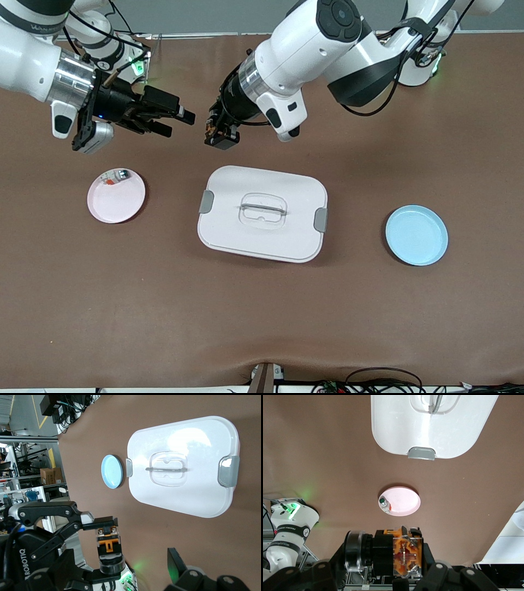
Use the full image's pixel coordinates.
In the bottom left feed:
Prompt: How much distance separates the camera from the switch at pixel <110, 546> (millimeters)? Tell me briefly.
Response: Around 193 millimeters.

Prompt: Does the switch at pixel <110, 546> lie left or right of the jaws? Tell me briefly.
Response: Left!

